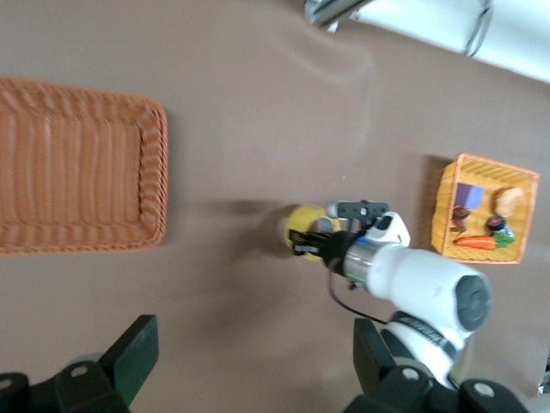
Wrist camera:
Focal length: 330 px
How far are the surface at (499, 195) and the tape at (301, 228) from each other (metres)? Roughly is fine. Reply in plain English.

The distance separating the surface at (499, 195) and the tape at (301, 228) is roughly 0.68 m.

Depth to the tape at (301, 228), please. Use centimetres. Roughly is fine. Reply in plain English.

From the lens, the tape at (301, 228) is about 65 cm away.

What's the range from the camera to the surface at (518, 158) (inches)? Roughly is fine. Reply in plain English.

The distance between the lens and the surface at (518, 158) is 41 in.

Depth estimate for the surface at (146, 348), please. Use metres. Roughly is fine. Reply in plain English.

Relative to the camera, the surface at (146, 348) sits at a depth of 0.14 m.

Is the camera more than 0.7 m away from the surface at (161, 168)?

no

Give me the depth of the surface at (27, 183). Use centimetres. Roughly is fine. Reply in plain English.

In this image, the depth of the surface at (27, 183) is roughly 51 cm.

